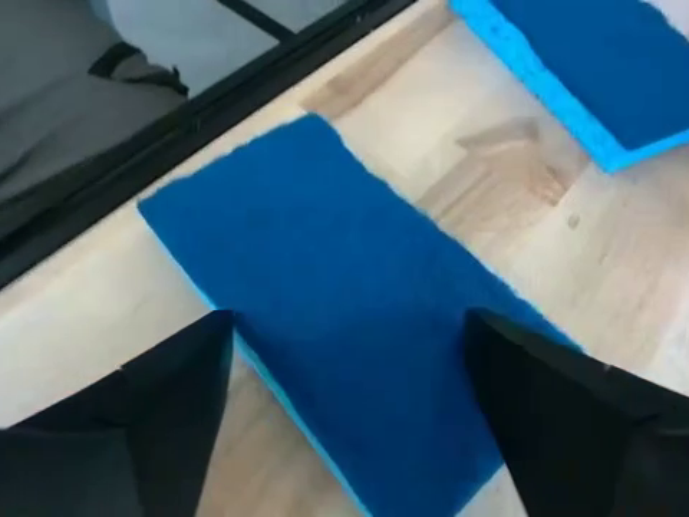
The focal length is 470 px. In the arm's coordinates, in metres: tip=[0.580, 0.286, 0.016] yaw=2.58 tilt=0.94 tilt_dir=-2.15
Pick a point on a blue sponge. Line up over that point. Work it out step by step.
Blue sponge: pixel (358, 345)
Spot straight below the gripper: (358, 332)
Offset right in the image ≈ 0.000 m
Offset up in the image ≈ -0.004 m
Image right, in the arm's axes = (cos(yaw), sin(yaw)) = (cos(2.58), sin(2.58)) = (-0.846, 0.533)
Image up, in the arm's axes = (-sin(yaw), cos(yaw)) = (-0.533, -0.846)
Move = offset right × image right + offset up × image up = 0.000 × (-0.846, 0.533) + (-0.004) × (-0.533, -0.846) = (0.002, 0.003) m
Target = tip + move = (0.580, 0.286) + (0.002, 0.003) = (0.582, 0.289) m
Length of the move = √(0.002² + 0.003²) = 0.004 m
Already lined up (within 0.02 m)? 0.004 < 0.02, so yes
